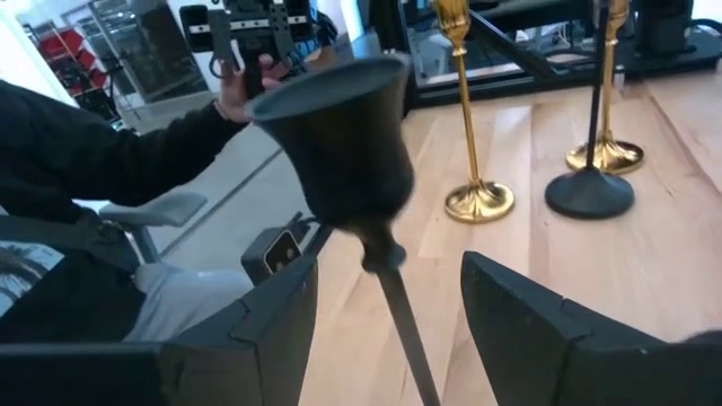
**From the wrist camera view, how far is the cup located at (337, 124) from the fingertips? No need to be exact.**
57 millimeters

